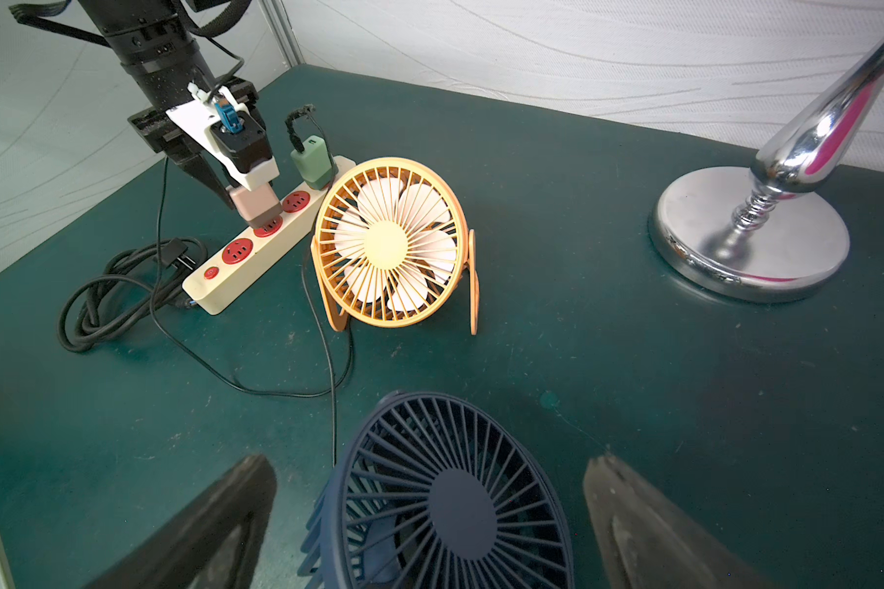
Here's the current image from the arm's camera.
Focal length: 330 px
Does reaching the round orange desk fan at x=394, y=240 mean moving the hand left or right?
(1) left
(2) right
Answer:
1
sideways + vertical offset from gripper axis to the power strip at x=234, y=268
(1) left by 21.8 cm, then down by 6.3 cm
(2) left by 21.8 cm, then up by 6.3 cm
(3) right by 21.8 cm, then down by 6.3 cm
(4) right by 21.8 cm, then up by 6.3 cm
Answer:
1
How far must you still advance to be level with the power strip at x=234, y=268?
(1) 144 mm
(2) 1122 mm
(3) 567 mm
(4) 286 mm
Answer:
4
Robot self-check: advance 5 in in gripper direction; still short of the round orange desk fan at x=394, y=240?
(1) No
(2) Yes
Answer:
2
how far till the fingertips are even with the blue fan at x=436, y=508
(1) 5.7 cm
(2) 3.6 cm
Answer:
2
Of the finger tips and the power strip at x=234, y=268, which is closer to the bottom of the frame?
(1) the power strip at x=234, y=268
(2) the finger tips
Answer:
2
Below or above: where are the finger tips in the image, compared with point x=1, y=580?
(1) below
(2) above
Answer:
2
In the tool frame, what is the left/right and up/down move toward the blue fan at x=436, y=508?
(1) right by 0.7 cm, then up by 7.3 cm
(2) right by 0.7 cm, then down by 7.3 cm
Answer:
2
